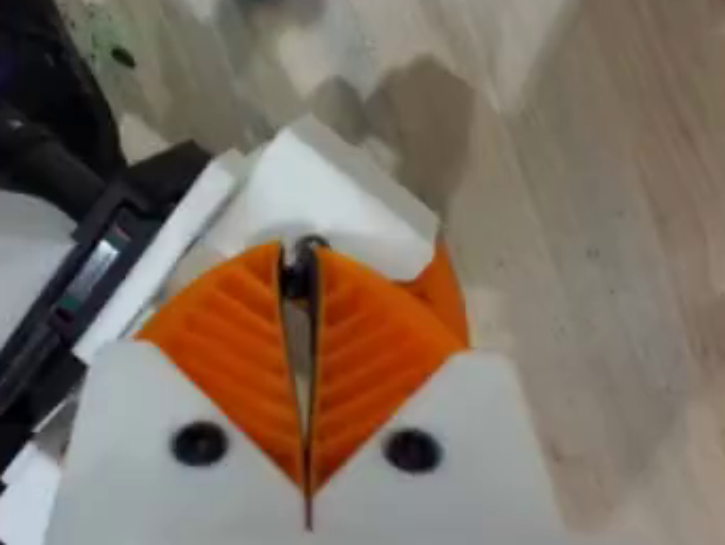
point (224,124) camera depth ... 38.6 cm.
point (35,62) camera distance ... 38.1 cm.
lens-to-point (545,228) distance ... 36.5 cm.
